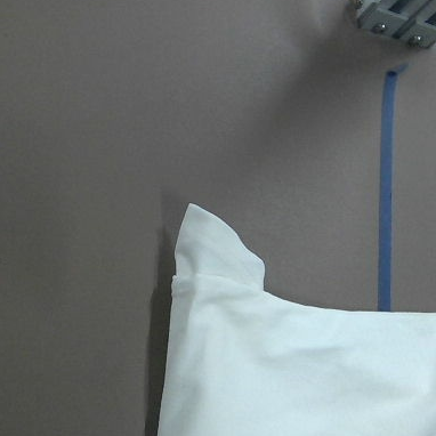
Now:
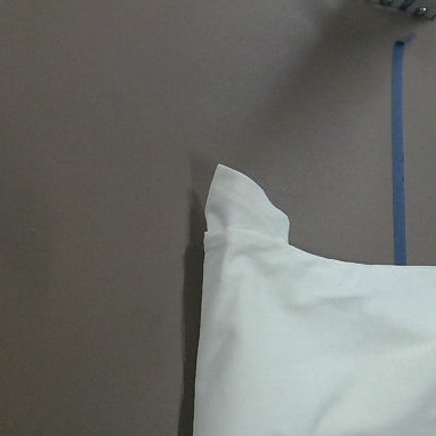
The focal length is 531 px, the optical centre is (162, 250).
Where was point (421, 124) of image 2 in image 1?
[412, 160]
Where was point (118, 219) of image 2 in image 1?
[80, 261]
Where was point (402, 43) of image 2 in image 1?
[394, 74]
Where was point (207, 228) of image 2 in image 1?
[176, 271]
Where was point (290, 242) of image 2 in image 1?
[265, 288]
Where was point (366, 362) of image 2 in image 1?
[343, 418]
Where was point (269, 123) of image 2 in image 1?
[249, 158]
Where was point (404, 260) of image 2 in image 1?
[388, 306]
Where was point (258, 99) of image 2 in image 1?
[237, 132]
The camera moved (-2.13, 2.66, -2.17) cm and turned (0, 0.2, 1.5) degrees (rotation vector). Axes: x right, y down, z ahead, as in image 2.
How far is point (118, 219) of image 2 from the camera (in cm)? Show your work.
Match in image 1: (80, 261)
Lens distortion: small
Without the rotation = (80, 261) rotated by (0, -0.2, -1.5) degrees = (78, 263)
Parallax in y = 263 - 219 = 44 px
Pixels from centre = 263 - 250 = 13 px
Depth = (focal length * move down - pixels from centre * move ahead) / parallax = (531 * 2.66 - 13 * (-2.17)) / 44 = (1412.46 - (-28.21)) / 44 = 1440.67 / 44 = 32.7 cm
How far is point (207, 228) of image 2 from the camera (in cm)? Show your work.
Match in image 1: (176, 271)
Lens distortion: small
Without the rotation = (176, 271) rotated by (0, -0.2, -1.5) degrees = (175, 271)
Parallax in y = 271 - 228 = 43 px
Pixels from centre = 271 - 250 = 21 px
Depth = (focal length * move down - pixels from centre * move ahead) / parallax = (531 * 2.66 - 21 * (-2.17)) / 43 = (1412.46 - (-45.57)) / 43 = 1458.03 / 43 = 33.9 cm
